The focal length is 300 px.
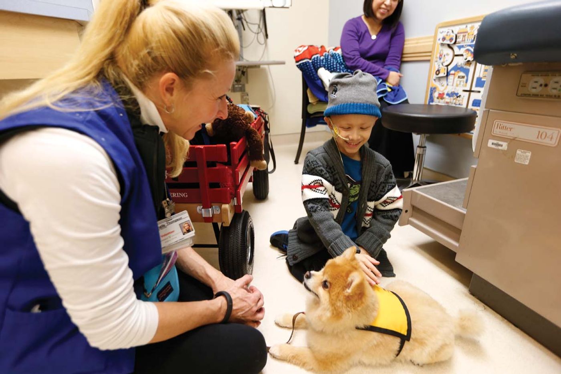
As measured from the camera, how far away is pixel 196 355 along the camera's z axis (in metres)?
0.63

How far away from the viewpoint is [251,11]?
2727 millimetres

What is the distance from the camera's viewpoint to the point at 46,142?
40 centimetres

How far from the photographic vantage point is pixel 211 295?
852 mm

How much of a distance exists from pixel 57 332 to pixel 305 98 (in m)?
2.23

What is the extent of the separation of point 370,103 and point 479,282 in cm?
74

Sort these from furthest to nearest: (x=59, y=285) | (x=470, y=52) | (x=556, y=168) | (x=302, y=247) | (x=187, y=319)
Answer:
(x=470, y=52), (x=302, y=247), (x=556, y=168), (x=187, y=319), (x=59, y=285)

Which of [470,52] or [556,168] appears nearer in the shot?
[556,168]

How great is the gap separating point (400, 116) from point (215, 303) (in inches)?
51.6

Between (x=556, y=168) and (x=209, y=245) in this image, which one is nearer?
(x=556, y=168)

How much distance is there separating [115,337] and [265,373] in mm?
515

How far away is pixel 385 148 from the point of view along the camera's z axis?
2.07 m

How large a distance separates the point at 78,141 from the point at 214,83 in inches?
9.8

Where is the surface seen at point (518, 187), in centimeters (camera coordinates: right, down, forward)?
(68, 0, 86)

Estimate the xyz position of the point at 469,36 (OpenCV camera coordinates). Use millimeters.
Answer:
(1079, -862, 1712)

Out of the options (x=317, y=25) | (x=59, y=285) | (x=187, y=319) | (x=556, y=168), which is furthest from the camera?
(x=317, y=25)

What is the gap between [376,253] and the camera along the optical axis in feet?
3.55

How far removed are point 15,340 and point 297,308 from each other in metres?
0.78

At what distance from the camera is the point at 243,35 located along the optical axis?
110 inches

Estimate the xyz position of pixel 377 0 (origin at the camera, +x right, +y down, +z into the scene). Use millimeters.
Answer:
(668, -1290, 2066)

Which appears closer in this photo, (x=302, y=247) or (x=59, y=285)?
(x=59, y=285)

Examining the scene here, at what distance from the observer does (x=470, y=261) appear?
105 centimetres

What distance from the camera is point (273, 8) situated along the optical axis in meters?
2.74
